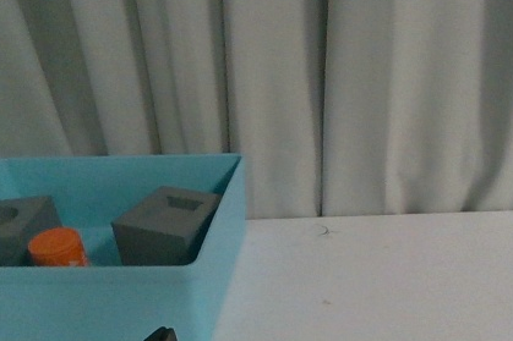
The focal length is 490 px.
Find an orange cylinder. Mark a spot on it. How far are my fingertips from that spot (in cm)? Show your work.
Where the fingertips would meet: at (352, 331), depth ≈ 10.0 cm
Orange cylinder: at (59, 246), depth ≈ 46.8 cm
Ahead = object depth − fingertip depth = 46.8 − 10.0 = 36.8 cm
Right of the fingertips ≈ -25.3 cm
Down from the fingertips ≈ 0.1 cm
Straight-line distance = √(ahead² + right² + down²) = √(36.8² + (-25.3)² + 0.1²) = 44.7 cm
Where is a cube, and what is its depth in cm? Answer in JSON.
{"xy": [162, 231], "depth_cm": 48.2}
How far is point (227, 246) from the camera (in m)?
0.513
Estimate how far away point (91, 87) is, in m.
0.555
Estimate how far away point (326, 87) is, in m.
0.565
